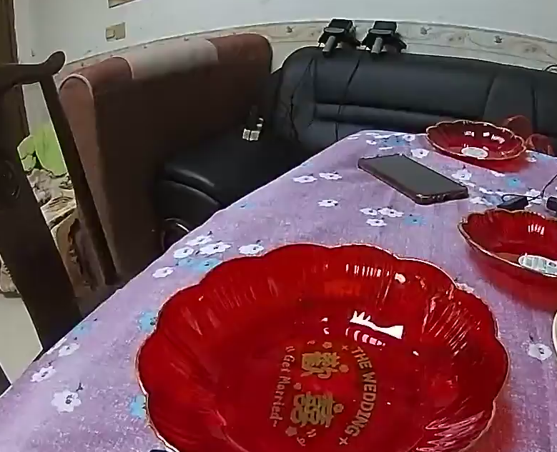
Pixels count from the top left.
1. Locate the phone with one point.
(412,177)
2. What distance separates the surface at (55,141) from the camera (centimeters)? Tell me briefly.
I'd say 225 centimeters.
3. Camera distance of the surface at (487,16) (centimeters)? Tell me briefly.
147 centimeters.
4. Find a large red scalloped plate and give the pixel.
(321,368)
